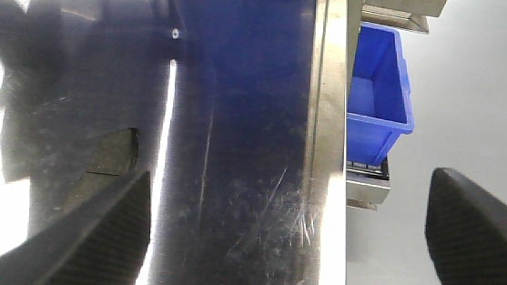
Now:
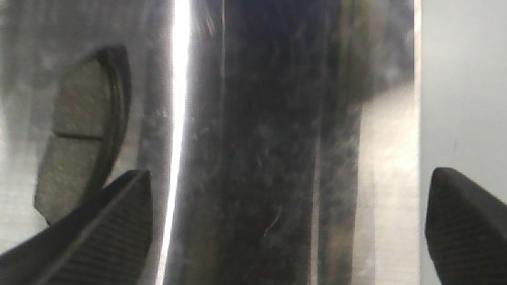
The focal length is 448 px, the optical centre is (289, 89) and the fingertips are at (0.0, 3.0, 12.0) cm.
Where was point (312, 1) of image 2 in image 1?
[279, 111]
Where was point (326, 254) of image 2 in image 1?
[274, 268]
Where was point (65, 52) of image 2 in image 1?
[104, 129]
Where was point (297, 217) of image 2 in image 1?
[254, 241]
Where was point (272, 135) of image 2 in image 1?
[242, 185]
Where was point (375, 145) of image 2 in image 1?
[315, 195]
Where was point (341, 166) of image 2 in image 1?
[290, 207]
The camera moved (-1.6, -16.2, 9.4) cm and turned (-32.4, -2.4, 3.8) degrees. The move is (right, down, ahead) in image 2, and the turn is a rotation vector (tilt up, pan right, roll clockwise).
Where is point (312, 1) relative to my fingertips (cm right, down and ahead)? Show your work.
In image 1: (279, 111)
Lens distortion: small
Corrected for the turn = (279, 111) rotated by (32.4, 2.4, -3.8) degrees = (290, -165)
Shift in y = -165 − 1 = -166 px
Pixels from centre = -165 − 89 = -254 px
Depth = (focal length × move down − pixels from centre × move ahead) / shift = (448 × (-16.2) − (-254) × 9.4) / (-166) = (-7257.6 − (-2387.6)) / (-166) = -4870 / (-166) = 29.3 cm
Right of the camera = (x − centre x) × depth / focal length = (312 − 289) × 29.3 / 448 = 1.5 cm
Down from the camera = (y − centre y) × depth / focal length = (1 − 89) × 29.3 / 448 = -5.8 cm
From the fingertips = (right, down, depth) − fingertips = (1.5, -5.8, 29.3) − (0.0, 3.0, 12.0) = (1.5, -8.8, 17.3) cm
Between the fingers? no
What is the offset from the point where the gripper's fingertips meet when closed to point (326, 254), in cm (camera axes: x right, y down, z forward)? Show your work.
In image 1: (274, 268)
Lens distortion: small
Corrected for the turn = (274, 268) rotated by (32.4, 2.4, -3.8) degrees = (296, 5)
Shift in y = 5 − 254 = -249 px
Pixels from centre = 5 − 89 = -84 px
Depth = (focal length × move down − pixels from centre × move ahead) / shift = (448 × (-16.2) − (-84) × 9.4) / (-249) = (-7257.6 − (-789.6)) / (-249) = -6468 / (-249) = 26.0 cm
Right of the camera = (x − centre x) × depth / focal length = (326 − 289) × 26.0 / 448 = 2.1 cm
Down from the camera = (y − centre y) × depth / focal length = (254 − 89) × 26.0 / 448 = 9.6 cm
From the fingertips = (right, down, depth) − fingertips = (2.1, 9.6, 26.0) − (0.0, 3.0, 12.0) = (2.1, 6.6, 14.0) cm
Between the fingers? no
